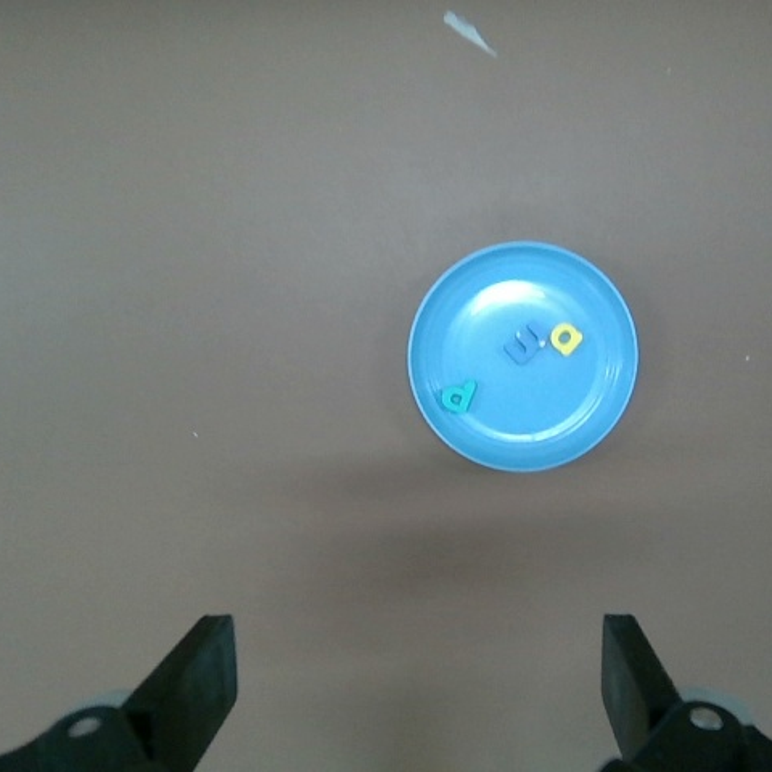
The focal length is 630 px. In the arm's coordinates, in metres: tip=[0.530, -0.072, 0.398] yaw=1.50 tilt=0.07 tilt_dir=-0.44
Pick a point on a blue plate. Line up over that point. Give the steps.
Blue plate: at (525, 338)
Going straight down, the gripper lands at: (459, 395)
Gap right in the picture: about 0.059 m
Gap up in the picture: about 0.049 m
Picture right, in the arm's axes = (cos(yaw), sin(yaw)) = (cos(1.50), sin(1.50)) = (0.071, 0.997)
Picture up, in the arm's axes = (-sin(yaw), cos(yaw)) = (-0.997, 0.071)
Move = gap right * picture right + gap up * picture up = 0.059 * (0.071, 0.997) + 0.049 * (-0.997, 0.071) = (-0.045, 0.062) m
Target = tip + move = (0.530, -0.072) + (-0.045, 0.062) = (0.485, -0.010) m
Distance to move = sqrt((-0.045)^2 + 0.062^2) = 0.077 m
Lined up before the move (within 0.02 m)? 0.077 >= 0.02, so no
